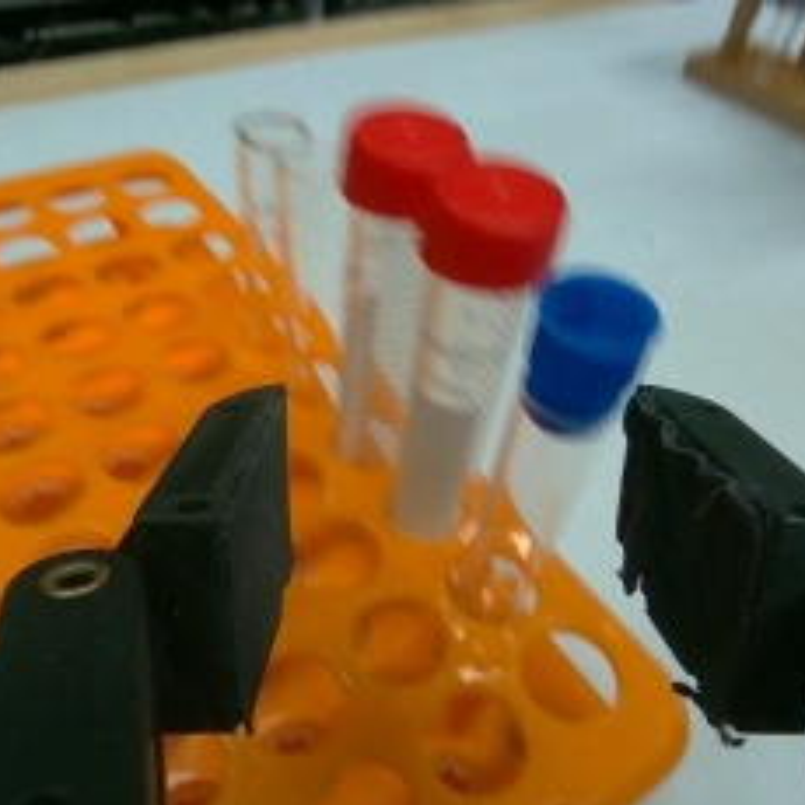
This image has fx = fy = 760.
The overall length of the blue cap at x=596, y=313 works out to 0.9 inches.
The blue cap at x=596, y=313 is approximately 0.5 inches in width.
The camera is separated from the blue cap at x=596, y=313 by 4.1 inches.
